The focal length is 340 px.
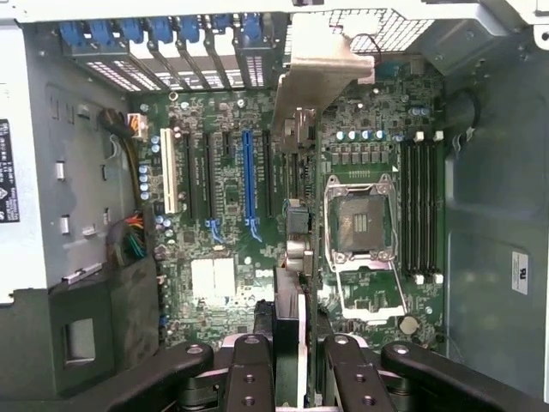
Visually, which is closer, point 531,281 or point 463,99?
point 531,281

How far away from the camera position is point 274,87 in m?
0.350

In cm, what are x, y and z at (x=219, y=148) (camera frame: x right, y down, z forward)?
(-5.7, -6.5, 35.4)

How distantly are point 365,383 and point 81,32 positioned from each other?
271mm

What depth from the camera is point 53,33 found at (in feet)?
0.755

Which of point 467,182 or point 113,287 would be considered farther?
point 467,182

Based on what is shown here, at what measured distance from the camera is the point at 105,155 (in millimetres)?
301

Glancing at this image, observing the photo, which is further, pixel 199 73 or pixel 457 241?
pixel 457 241

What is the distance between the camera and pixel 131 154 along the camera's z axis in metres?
0.345

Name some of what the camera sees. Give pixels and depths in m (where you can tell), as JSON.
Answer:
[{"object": "silver bracket", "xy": [320, 77]}, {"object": "motherboard", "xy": [223, 241], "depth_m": 0.359}, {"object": "socket", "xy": [359, 219], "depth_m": 0.359}]

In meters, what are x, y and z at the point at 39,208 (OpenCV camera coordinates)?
(-0.149, -0.001, 0.213)

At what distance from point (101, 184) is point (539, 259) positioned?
341 millimetres

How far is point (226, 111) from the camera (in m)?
0.352

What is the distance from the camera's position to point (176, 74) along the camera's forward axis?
29.6 centimetres

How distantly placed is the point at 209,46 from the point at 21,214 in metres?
0.168

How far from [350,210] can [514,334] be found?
0.567 ft

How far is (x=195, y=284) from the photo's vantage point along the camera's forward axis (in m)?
0.357

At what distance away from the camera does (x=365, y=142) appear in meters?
0.353
